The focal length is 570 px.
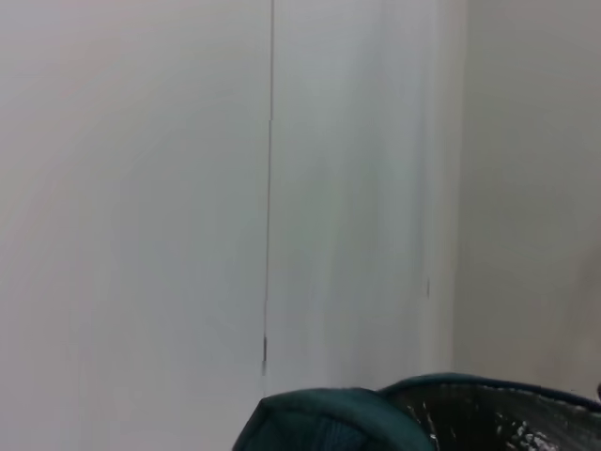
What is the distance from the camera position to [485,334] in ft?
5.22

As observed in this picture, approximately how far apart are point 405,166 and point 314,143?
1.363 feet

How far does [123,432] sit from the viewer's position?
0.43 m

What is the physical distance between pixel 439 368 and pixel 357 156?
779 mm

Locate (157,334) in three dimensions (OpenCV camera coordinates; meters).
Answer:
(-0.110, 0.085, 0.461)

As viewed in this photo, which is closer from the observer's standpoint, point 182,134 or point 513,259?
point 182,134

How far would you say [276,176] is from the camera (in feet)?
2.08

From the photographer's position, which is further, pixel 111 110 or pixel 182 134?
pixel 182 134

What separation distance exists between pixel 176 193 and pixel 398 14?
2.318 ft

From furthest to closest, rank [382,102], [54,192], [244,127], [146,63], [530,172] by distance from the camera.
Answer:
[530,172] > [382,102] > [244,127] > [146,63] > [54,192]

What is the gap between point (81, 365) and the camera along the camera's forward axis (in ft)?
1.29

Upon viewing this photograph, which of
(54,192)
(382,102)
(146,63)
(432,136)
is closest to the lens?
(54,192)

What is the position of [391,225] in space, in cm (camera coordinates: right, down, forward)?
(17.3, -0.4, 102.0)

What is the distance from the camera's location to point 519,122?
1556 millimetres

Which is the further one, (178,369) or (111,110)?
(178,369)

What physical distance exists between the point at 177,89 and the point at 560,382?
1400mm

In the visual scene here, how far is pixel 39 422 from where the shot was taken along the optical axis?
1.195ft

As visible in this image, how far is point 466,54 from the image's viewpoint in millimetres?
1618

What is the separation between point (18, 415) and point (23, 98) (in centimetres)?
19.2

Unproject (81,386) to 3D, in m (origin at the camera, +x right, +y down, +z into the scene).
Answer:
(-0.145, 0.108, 0.394)

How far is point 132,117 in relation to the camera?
430 mm

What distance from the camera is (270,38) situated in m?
0.61
